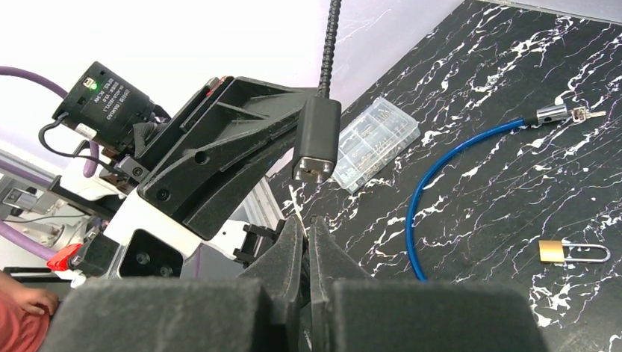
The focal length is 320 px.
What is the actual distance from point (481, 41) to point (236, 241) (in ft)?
2.203

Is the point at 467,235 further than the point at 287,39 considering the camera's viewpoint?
No

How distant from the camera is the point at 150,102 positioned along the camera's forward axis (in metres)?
0.269

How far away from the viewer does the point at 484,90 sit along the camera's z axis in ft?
2.107

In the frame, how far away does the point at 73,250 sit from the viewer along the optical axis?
0.198 meters

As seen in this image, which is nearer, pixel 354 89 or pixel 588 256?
pixel 588 256

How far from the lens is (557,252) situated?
0.428 meters

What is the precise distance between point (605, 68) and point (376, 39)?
1.527 ft

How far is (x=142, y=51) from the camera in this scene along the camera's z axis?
0.646 meters

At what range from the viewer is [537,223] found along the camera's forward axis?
1.533 ft

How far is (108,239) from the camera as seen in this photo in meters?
0.200

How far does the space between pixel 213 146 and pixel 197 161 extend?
14 mm

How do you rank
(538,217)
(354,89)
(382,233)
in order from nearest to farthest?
(538,217) < (382,233) < (354,89)

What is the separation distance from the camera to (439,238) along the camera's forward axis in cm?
53.8

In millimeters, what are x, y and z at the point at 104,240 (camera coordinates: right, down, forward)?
(-128, 40, 199)

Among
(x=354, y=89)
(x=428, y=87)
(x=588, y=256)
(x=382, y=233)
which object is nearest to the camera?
(x=588, y=256)

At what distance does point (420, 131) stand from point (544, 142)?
22.1cm

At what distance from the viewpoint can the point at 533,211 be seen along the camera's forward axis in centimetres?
47.9

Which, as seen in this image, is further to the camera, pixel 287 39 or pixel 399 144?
pixel 287 39

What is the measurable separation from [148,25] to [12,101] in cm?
29.4

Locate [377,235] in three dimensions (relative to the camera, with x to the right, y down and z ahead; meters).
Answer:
(0.125, 0.112, 0.607)

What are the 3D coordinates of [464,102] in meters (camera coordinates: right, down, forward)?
(0.312, -0.150, 0.654)

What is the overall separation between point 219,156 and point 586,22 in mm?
743
